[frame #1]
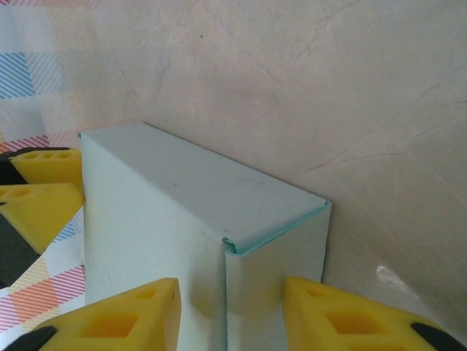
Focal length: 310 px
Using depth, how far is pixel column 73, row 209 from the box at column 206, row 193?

11.7 cm

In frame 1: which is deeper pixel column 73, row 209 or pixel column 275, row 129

pixel column 73, row 209

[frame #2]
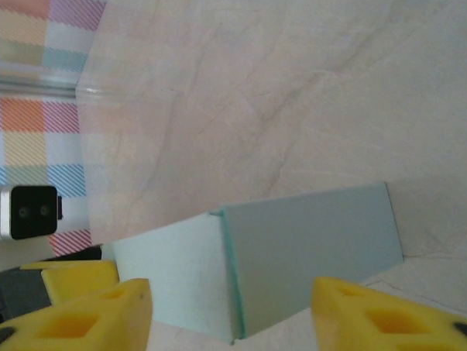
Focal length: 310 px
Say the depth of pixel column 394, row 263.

14.4 cm

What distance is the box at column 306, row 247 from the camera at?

11.3 cm

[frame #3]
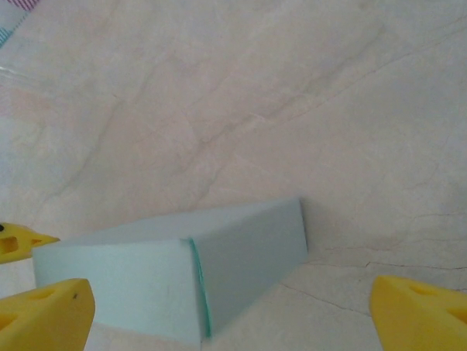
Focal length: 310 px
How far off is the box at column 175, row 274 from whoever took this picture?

11.7 cm

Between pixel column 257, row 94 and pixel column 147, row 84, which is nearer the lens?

pixel column 257, row 94

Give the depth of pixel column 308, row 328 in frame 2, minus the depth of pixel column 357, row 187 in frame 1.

10.7 cm

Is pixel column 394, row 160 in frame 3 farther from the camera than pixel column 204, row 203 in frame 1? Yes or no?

yes

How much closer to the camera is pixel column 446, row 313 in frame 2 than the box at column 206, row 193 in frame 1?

3.8 cm

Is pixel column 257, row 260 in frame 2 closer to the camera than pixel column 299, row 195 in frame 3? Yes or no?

yes

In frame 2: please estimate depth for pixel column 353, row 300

7.4 cm

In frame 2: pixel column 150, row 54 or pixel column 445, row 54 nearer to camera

pixel column 445, row 54

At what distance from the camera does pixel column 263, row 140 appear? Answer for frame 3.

22.6 cm

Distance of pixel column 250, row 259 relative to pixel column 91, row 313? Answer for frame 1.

4.0 cm

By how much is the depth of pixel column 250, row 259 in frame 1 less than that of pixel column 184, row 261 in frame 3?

3.5 cm

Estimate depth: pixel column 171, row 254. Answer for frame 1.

10.5 cm

